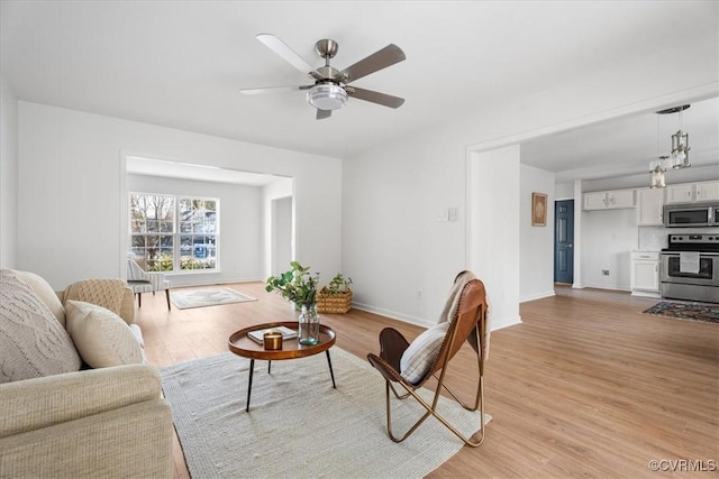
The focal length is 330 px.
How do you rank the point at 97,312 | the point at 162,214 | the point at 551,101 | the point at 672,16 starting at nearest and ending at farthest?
1. the point at 97,312
2. the point at 672,16
3. the point at 551,101
4. the point at 162,214

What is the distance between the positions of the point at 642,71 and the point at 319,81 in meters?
2.44

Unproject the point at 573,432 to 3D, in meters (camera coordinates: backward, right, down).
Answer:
(-1.94, 1.25, 1.13)

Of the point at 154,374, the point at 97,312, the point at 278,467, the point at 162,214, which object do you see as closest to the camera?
the point at 154,374

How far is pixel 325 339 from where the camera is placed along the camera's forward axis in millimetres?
2357

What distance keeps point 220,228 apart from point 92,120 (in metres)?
4.67

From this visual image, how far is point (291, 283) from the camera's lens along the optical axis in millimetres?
2348

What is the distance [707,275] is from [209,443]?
8001mm

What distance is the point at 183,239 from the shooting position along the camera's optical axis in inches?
311

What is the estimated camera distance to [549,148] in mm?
5285

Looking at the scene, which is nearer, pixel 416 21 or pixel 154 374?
pixel 154 374

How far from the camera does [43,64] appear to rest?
2.69 meters

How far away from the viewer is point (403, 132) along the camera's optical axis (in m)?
4.46

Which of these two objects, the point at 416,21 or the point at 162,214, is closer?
the point at 416,21

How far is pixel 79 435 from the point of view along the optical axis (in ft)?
2.93

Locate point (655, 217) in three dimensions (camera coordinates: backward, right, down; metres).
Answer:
(-6.70, 5.97, -0.45)

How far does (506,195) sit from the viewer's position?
4.52 metres

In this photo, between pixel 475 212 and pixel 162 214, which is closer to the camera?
pixel 475 212

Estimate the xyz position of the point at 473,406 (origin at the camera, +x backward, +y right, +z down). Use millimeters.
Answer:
(-2230, 766, 1125)

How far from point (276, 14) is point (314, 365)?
267 centimetres

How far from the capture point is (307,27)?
219 cm

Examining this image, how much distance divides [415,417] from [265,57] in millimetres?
2775

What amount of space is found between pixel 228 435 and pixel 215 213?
7206 millimetres
